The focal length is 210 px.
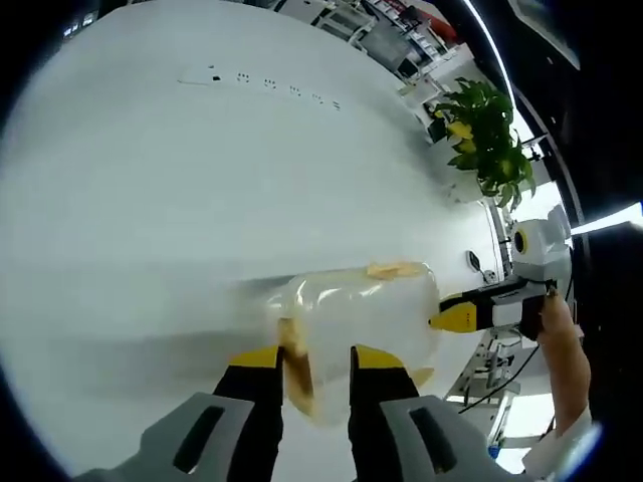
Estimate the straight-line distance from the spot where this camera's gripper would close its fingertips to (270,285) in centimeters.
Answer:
7.5

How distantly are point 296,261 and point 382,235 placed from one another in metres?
0.141

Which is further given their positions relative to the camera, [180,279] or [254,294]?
[254,294]

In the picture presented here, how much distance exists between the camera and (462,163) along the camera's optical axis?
1.344 feet

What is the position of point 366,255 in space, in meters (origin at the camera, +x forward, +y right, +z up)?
(0.259, 0.059, -0.008)

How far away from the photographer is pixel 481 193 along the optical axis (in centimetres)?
42.8

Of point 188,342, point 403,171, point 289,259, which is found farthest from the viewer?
point 403,171

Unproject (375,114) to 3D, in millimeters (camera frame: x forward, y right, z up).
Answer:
(386, 125, 293)

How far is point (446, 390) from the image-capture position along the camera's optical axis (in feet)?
1.054

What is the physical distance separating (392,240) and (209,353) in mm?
269

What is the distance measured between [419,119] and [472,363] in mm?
3172

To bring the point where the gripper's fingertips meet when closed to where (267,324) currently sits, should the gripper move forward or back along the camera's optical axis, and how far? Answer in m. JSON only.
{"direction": "forward", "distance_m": 0.050}

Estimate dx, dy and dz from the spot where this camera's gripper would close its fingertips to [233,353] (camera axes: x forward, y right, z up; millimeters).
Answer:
(27, -68, -37)

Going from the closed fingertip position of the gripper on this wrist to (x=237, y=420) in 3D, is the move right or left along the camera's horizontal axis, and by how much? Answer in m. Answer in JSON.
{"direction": "left", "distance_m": 0.022}

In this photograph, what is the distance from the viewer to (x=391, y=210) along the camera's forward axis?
315 mm

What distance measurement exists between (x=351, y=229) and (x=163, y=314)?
0.715ft

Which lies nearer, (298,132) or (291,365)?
(291,365)

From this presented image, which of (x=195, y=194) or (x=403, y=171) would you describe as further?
(x=403, y=171)

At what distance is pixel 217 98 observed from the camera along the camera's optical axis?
19.0cm

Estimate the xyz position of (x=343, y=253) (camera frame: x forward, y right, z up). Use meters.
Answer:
(0.239, 0.028, -0.005)

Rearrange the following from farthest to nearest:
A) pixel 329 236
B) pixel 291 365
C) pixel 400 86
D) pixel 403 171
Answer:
pixel 400 86, pixel 403 171, pixel 329 236, pixel 291 365

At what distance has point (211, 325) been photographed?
14.8 cm

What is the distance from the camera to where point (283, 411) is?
157 millimetres

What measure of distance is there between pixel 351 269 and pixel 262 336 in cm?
11.1

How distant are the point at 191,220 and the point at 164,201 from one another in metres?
0.032

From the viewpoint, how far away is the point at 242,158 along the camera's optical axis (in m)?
0.196

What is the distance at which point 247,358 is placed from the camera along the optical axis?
8.5 cm
